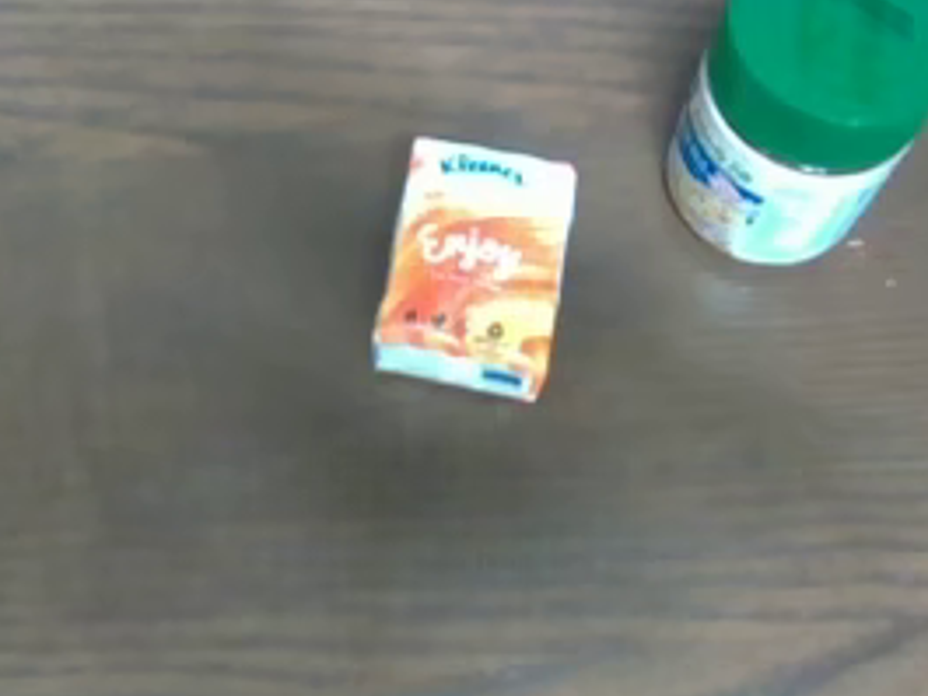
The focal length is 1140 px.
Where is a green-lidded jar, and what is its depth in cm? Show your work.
Position in the image: (828, 68)
Opposite edges: (709, 51), (906, 150)
Size in pixels = sqrt((906 - 709)^2 + (150 - 51)^2) = 220 px
Real size ≈ 6.1 cm
Distance from the camera = focal length * real size / size in pixels = 1140 * 6.1 / 220 = 31.6 cm
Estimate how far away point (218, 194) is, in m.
0.378
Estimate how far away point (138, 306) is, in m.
0.361
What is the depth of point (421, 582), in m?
0.334
